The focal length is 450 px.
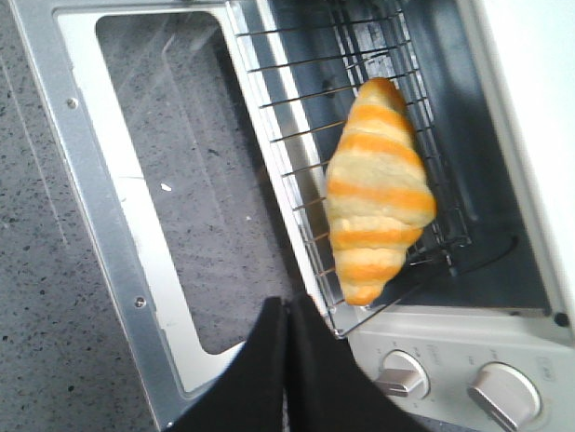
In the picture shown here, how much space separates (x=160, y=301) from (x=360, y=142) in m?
0.16

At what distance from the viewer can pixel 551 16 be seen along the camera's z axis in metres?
0.27

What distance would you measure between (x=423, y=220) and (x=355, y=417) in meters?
0.25

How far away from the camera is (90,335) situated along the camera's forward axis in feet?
0.92

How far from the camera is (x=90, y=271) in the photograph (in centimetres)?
28.6

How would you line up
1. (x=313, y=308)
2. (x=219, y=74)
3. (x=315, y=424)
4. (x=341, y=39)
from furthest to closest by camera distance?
(x=341, y=39) > (x=219, y=74) > (x=313, y=308) > (x=315, y=424)

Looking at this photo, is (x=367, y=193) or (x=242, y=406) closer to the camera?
(x=242, y=406)

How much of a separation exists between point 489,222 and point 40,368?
398 mm

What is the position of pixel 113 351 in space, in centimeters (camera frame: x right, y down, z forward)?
(-10.7, 8.4, 28.8)

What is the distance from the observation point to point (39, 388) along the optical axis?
26.1 cm

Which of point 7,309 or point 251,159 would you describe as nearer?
point 7,309

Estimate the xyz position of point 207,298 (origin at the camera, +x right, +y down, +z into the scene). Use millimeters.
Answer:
(-57, 59, 331)

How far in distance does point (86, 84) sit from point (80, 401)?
18.5 cm

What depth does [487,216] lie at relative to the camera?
45.8 cm

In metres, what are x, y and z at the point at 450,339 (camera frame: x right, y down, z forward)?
(0.103, 0.078, 0.290)

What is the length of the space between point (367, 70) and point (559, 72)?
0.20m

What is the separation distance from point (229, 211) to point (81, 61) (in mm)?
142

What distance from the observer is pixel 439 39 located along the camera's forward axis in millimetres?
441

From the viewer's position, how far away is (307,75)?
1.250 ft

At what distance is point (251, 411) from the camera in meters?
0.07

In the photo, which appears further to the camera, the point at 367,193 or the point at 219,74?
the point at 219,74

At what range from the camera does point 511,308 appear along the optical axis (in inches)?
10.93

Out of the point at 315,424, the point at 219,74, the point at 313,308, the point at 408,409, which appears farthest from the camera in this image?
the point at 219,74
